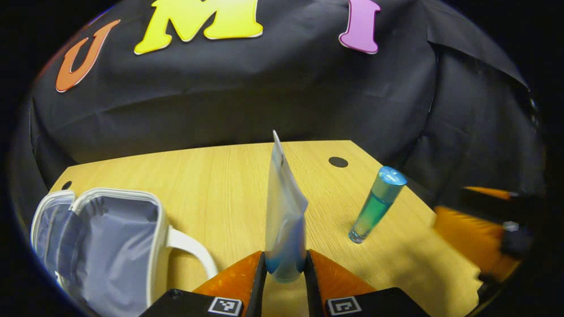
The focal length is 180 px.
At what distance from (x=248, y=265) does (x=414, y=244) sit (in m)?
0.307

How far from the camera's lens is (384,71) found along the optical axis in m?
0.467

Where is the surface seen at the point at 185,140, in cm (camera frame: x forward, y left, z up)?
(43.9, 26.3, 6.0)

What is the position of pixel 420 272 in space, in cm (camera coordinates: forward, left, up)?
(16.9, -23.2, -20.8)

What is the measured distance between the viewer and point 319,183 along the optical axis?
1.198ft

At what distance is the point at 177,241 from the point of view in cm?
17.8

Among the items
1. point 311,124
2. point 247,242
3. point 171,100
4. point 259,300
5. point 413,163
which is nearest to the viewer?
point 259,300

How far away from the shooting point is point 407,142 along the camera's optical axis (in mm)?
683

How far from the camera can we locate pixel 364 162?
46.7cm

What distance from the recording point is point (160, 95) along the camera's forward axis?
34.9cm

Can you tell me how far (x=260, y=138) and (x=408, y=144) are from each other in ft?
2.214

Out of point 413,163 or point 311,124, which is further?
point 413,163

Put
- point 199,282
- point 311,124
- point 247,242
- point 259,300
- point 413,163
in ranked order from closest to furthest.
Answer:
point 259,300
point 199,282
point 247,242
point 311,124
point 413,163

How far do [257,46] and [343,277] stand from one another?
49.4cm

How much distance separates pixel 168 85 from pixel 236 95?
0.184 meters

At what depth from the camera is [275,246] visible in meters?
0.102

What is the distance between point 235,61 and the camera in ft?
1.203

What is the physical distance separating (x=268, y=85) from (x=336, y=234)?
40.9cm

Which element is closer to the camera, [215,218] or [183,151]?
[215,218]

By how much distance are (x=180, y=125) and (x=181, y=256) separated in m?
0.361

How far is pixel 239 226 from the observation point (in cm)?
25.9

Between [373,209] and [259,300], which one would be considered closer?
[259,300]

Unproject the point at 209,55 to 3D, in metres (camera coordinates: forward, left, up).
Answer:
(0.338, 0.173, 0.286)
